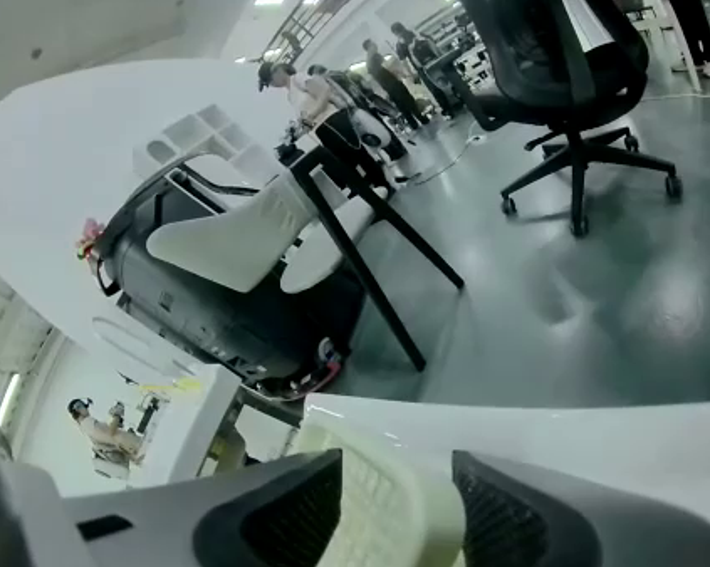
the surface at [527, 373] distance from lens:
50.5cm
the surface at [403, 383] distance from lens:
77.2cm
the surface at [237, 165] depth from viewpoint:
233.2cm
